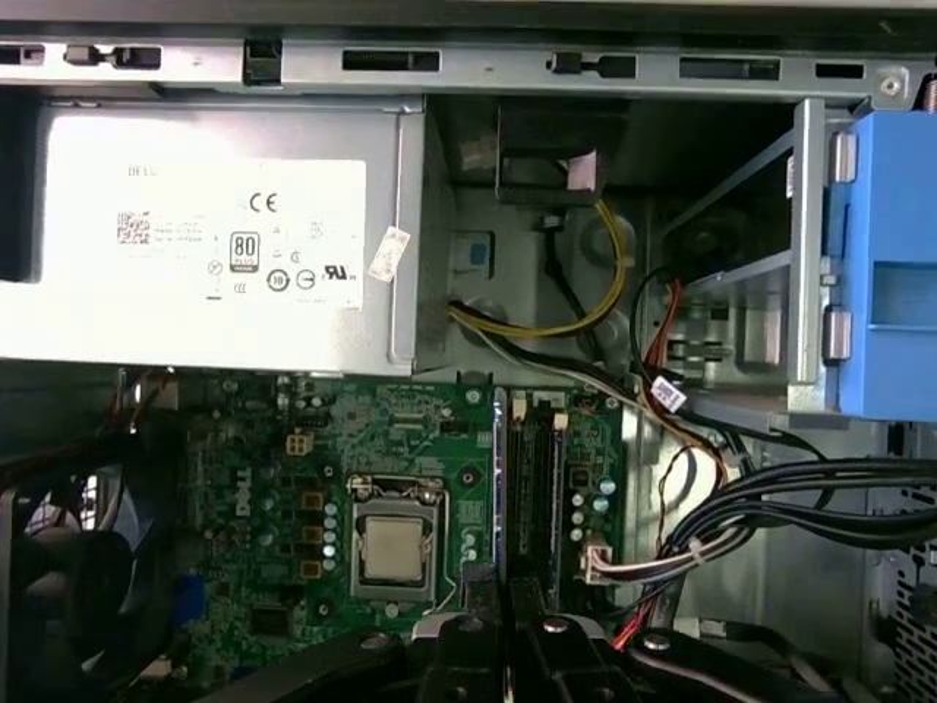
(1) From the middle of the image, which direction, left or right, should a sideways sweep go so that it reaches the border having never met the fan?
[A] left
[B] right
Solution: B
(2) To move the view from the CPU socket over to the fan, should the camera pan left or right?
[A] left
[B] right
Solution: A
